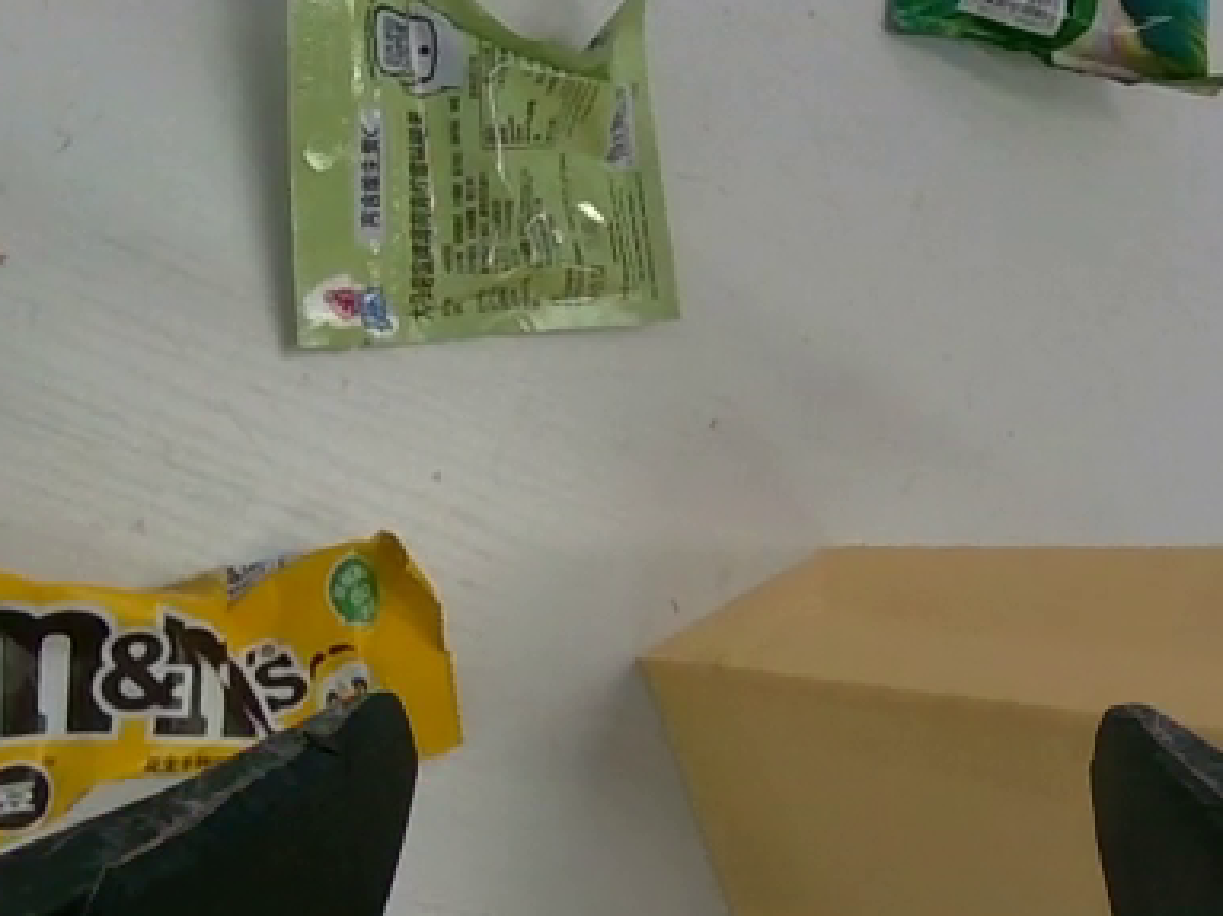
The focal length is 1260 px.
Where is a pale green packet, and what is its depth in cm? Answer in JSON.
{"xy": [477, 193], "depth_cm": 31.1}
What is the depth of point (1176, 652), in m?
0.254
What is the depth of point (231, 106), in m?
0.286
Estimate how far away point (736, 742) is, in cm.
33.7
